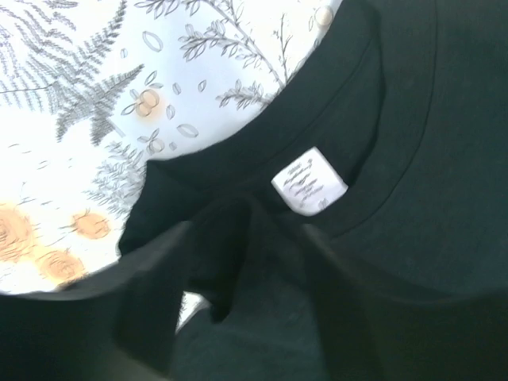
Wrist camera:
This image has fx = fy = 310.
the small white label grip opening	3.3 cm.
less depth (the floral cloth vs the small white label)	The floral cloth.
